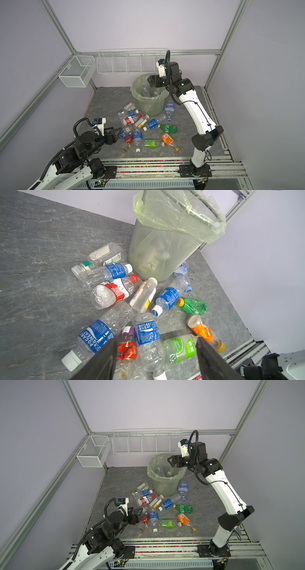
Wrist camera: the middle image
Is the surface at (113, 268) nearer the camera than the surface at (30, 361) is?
No

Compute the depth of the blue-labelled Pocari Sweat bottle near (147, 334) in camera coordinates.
Depth: 11.1 inches.

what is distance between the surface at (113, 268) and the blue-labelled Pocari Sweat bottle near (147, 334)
~8.1 inches

